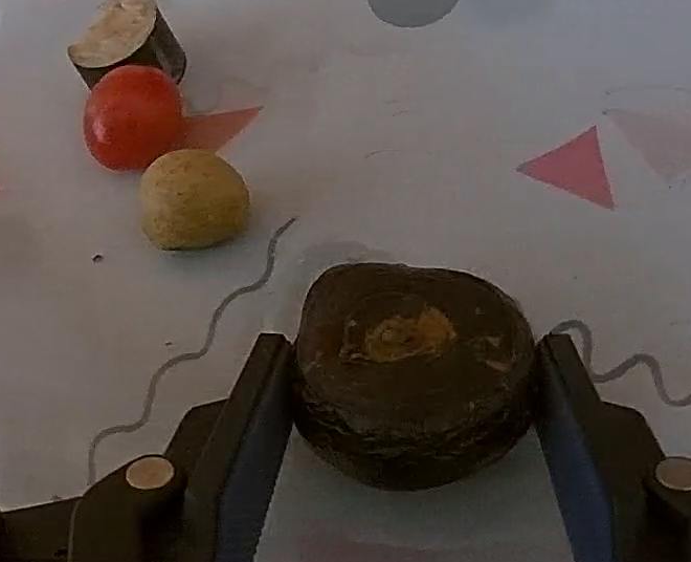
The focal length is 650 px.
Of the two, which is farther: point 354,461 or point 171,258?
point 171,258

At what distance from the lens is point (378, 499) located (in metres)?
0.12

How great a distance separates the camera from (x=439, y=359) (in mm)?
107

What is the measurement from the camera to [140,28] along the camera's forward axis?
0.18 meters

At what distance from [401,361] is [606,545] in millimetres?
47

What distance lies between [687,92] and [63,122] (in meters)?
0.19

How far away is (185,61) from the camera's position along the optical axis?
200 millimetres

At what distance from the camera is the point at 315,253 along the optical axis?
155 millimetres

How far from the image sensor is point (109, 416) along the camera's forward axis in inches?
5.43

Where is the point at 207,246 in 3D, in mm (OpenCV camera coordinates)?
(-35, -8, 160)

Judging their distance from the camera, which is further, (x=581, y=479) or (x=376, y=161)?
(x=376, y=161)

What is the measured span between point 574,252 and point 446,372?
0.06 meters

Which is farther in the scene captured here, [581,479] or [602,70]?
[602,70]

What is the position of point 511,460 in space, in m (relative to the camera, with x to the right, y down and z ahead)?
(0.032, 0.036, 0.121)

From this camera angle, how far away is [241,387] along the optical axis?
0.10 meters

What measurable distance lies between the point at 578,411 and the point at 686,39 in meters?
0.14

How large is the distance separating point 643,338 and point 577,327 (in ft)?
0.05

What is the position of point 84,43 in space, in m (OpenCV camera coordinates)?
(-0.085, -0.072, 0.183)

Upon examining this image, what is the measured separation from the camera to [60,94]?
19.9cm

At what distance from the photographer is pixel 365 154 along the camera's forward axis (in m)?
0.17

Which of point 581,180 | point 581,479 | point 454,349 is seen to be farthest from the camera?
point 581,180

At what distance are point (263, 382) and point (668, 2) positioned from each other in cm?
17.5

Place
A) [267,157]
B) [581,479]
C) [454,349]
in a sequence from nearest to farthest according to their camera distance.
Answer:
[581,479] < [454,349] < [267,157]
